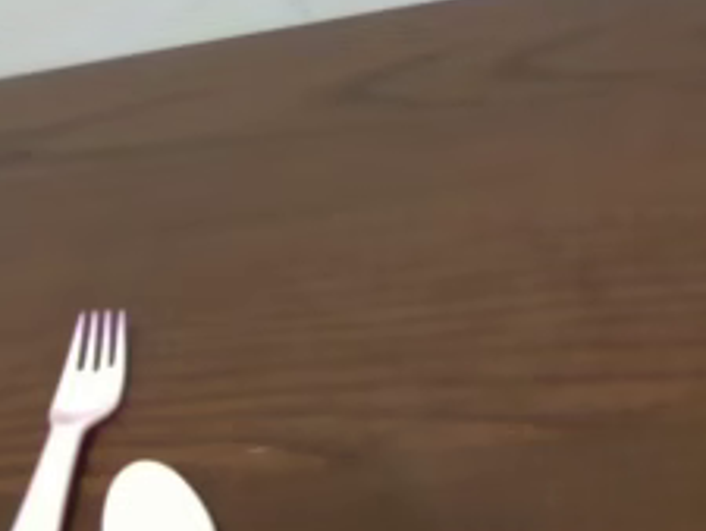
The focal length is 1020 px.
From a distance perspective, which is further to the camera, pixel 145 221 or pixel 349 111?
pixel 349 111

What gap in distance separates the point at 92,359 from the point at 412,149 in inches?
6.96

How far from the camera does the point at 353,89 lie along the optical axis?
0.53 m

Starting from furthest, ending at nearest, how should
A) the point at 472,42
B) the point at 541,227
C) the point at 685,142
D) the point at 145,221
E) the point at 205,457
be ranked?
the point at 472,42, the point at 145,221, the point at 685,142, the point at 541,227, the point at 205,457

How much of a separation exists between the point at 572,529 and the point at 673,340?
0.08 metres

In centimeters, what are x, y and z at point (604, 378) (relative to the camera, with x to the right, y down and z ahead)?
(8.2, 3.6, 33.9)

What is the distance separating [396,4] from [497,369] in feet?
1.06

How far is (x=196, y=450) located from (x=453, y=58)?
0.28 meters

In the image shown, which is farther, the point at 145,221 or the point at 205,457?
the point at 145,221

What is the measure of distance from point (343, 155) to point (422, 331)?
0.14m

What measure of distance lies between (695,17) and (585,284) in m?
0.22

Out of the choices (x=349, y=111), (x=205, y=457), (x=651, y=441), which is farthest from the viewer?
(x=349, y=111)

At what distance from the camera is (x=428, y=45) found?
56.0cm

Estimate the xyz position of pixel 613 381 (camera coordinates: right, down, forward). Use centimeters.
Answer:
(8.5, 3.7, 33.7)

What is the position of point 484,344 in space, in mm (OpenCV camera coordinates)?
(46, 27, 362)

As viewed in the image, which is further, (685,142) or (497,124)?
(497,124)

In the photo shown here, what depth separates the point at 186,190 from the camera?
19.13 inches

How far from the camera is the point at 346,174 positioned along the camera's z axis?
1.539 feet

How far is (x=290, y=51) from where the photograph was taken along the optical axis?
585mm

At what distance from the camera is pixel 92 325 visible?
0.41m

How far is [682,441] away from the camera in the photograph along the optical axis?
0.31 m

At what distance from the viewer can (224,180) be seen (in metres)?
0.48

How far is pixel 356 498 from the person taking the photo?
0.32m
